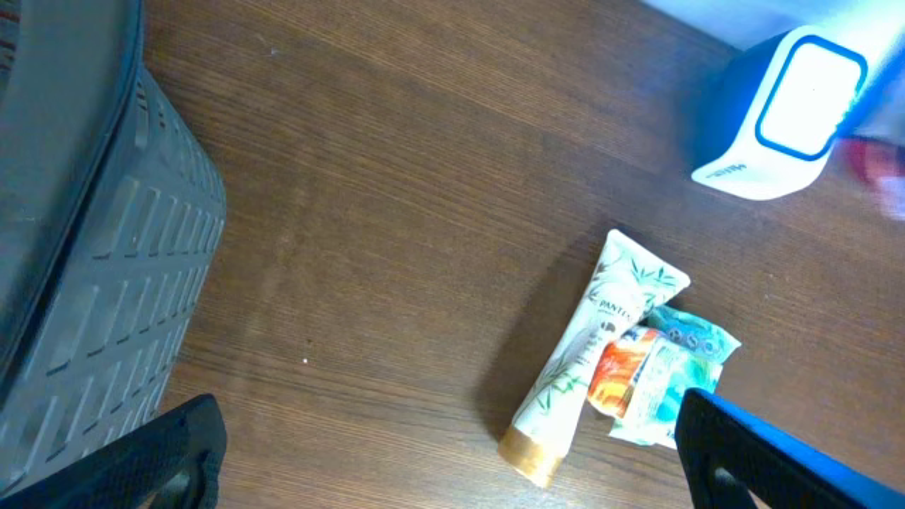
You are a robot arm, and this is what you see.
Q: With respect to the gripper, is the grey basket located at (x=95, y=361) located on the left or on the right?
A: With respect to the fingers, the grey basket located at (x=95, y=361) is located on the left.
Q: With respect to the gripper, is the tan cap located on the left or on the right?
A: With respect to the fingers, the tan cap is located on the right.
Q: If the hand keeps moving straight where it points, how far until the fingertips are level with the tan cap? [centimetres]
A: Counting only the direction the gripper points, the tan cap is ahead of the jaw tips by 17.9 cm.
Q: Estimate how much forward motion is left before the fingertips draw even with the grey basket located at (x=95, y=361). [centimetres]
A: Looking down the gripper's axis, the fingertips are behind the grey basket located at (x=95, y=361) by 6.0 cm.
